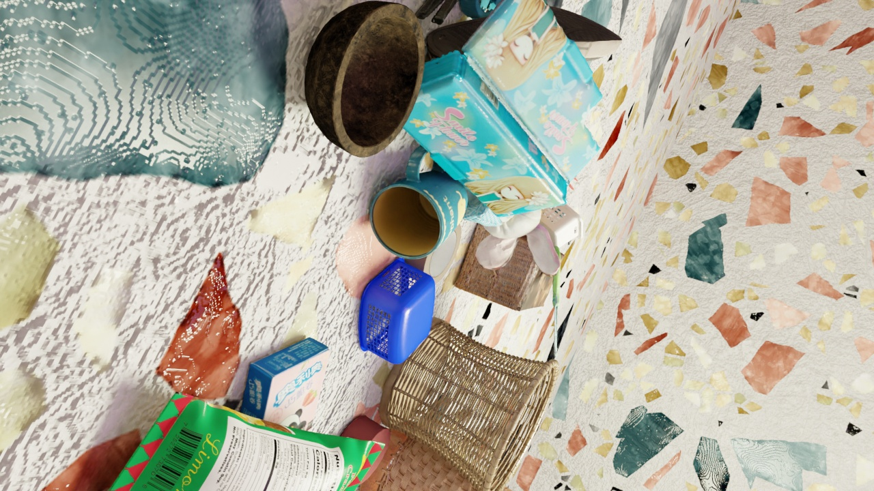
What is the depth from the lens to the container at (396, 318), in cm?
77.2
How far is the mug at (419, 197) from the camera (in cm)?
68.4
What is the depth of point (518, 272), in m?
0.984
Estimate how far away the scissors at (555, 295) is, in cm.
94.4
